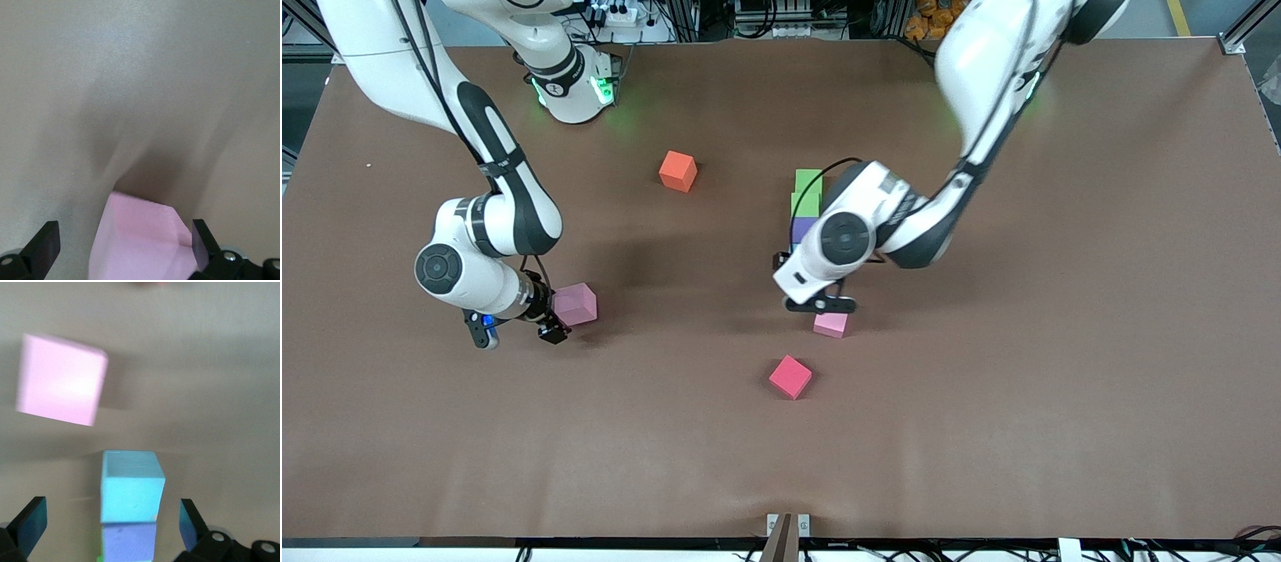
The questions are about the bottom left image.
Prompt: Check whether the distance from the camera to the point at [56, 457] exceeds 38 cm. (yes/no)
Response: no

Prompt: I'm wondering how far the point at [123, 429] is from the light blue foam cube seen at [132, 486].
Response: approximately 6.9 cm

Prompt: distance from camera to the light blue foam cube seen at [132, 486]?
Response: approximately 22.0 cm

Prompt: I need the actual distance from the point at [56, 457] to the point at [167, 327], not the on-screen one.
Response: approximately 18.9 cm

Prompt: How far away does the point at [167, 327] sit from the point where this was shot?
Response: approximately 22.8 cm

Prompt: How far from the camera would you say the point at [123, 429] is?
Response: approximately 26.2 cm

